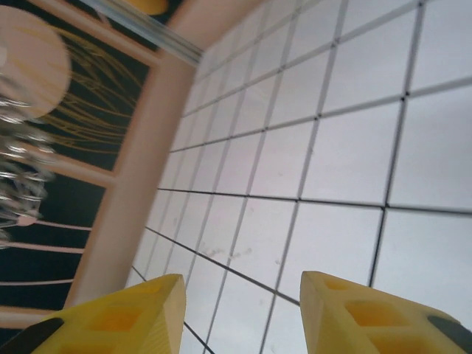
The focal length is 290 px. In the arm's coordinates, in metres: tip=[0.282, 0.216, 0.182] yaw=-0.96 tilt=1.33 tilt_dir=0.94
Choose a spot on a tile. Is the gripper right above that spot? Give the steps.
Tile: at (333, 237)
Going straight down, the gripper lands at: (465, 347)
Offset right in the picture ≈ -0.062 m
Offset up in the picture ≈ 0.097 m
Picture right, in the arm's axes = (cos(yaw), sin(yaw)) = (cos(-0.96), sin(-0.96)) = (0.574, -0.819)
Picture up, in the arm's axes = (-sin(yaw), cos(yaw)) = (0.819, 0.574)
Move = offset right × picture right + offset up × picture up = -0.062 × (0.574, -0.819) + 0.097 × (0.819, 0.574) = (0.044, 0.106) m
Target = tip + move = (0.282, 0.216) + (0.044, 0.106) = (0.326, 0.322) m
Distance to move = √(0.044² + 0.106²) = 0.115 m
Lined up (within 0.02 m)? 0.115 ≥ 0.02, so no
